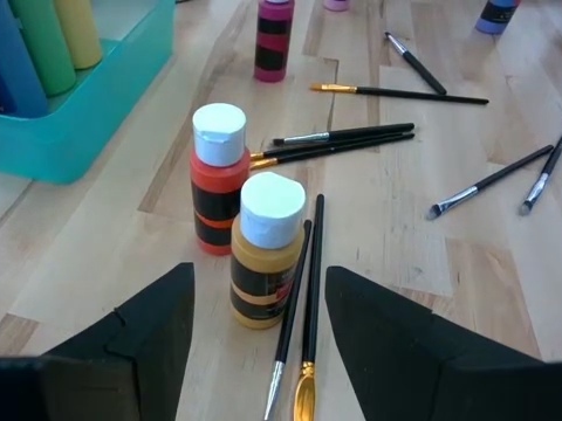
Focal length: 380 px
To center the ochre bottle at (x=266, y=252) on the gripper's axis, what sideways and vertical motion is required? 0.008 metres to the right, 0.021 metres down.
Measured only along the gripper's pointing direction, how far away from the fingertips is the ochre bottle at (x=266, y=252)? Roughly 0.061 metres.
